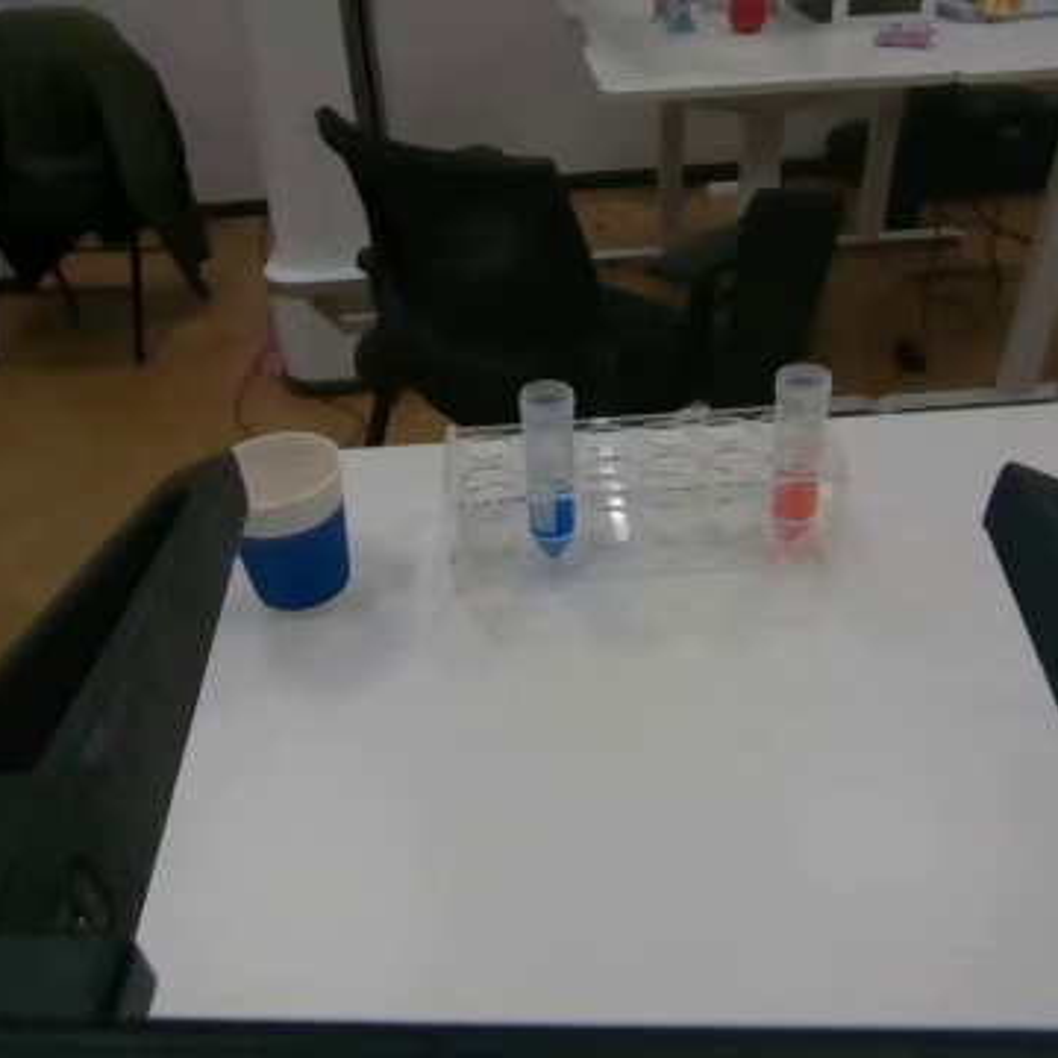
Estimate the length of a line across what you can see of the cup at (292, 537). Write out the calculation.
Physical span ≈ 10.4 cm
Opposite edges: (286, 433), (297, 609)
Span in the image = √((297 - 286)² + (609 - 433)²) = 176 px
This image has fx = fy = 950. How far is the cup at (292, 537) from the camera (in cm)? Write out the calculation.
Depth = focal length · physical span / span in the image = 950 · 10.4 / 176 = 56.1 cm
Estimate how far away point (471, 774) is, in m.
0.472
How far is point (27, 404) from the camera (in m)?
2.317
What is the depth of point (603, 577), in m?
0.585
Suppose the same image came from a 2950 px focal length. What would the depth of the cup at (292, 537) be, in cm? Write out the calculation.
Depth = focal length · physical span / span in the image = 2950 · 10.4 / 176 = 174.3 cm
